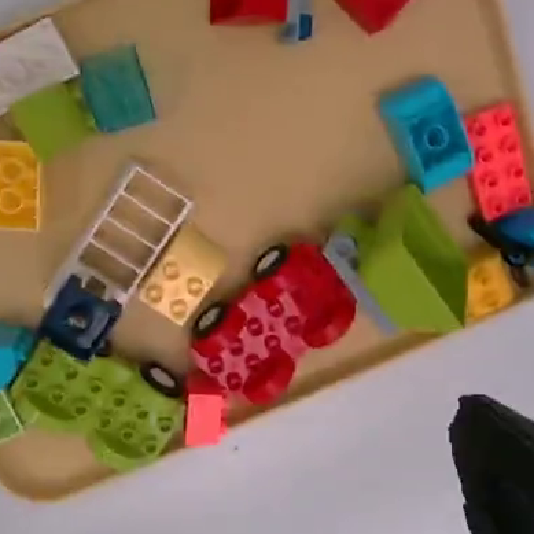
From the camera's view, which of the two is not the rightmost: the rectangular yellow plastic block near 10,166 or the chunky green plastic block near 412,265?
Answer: The rectangular yellow plastic block.
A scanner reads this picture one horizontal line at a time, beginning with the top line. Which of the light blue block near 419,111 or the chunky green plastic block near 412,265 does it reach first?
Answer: The light blue block.
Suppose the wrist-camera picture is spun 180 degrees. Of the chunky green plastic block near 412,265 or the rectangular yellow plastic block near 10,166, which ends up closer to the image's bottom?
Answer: The rectangular yellow plastic block.
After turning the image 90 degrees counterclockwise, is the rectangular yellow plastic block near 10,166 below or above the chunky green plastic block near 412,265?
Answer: Below.
